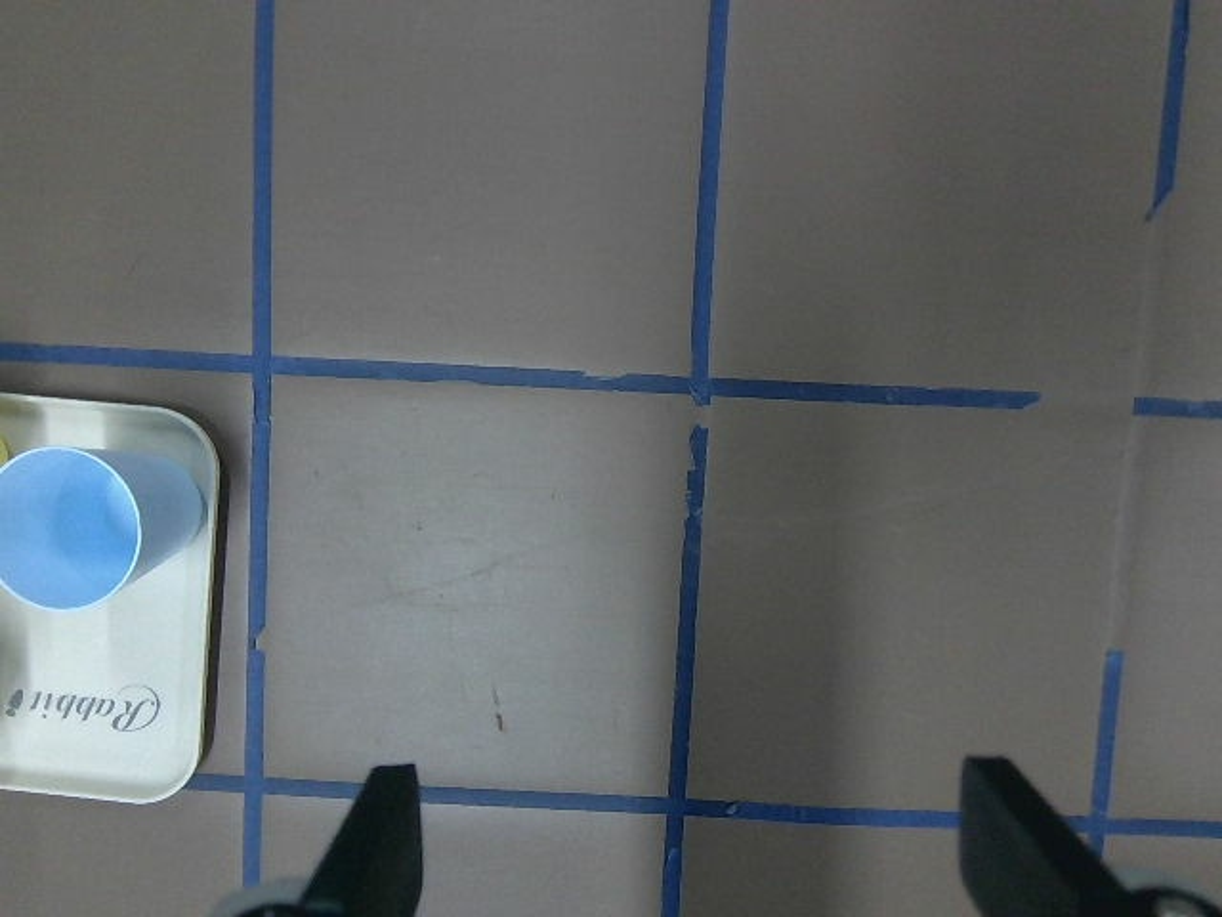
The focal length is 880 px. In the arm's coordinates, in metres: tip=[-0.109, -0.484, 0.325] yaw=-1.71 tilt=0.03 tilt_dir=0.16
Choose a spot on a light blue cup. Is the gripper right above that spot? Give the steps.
Light blue cup: at (90, 516)
Going straight down, the gripper lands at: (643, 517)
Error right in the picture ≈ -0.297 m
Error up in the picture ≈ 0.007 m
Picture right, in the arm's axes = (cos(yaw), sin(yaw)) = (cos(-1.71), sin(-1.71)) = (-0.139, -0.990)
Picture up, in the arm's axes = (-sin(yaw), cos(yaw)) = (0.990, -0.139)
Move = error right * picture right + error up * picture up = -0.297 * (-0.139, -0.990) + 0.007 * (0.990, -0.139) = (0.048, 0.293) m
New position = tip + move = (-0.109, -0.484) + (0.048, 0.293) = (-0.061, -0.191) m
Length of the move = sqrt(0.048^2 + 0.293^2) = 0.297 m
Lined up (within 0.02 m)? 0.297 >= 0.02, so no
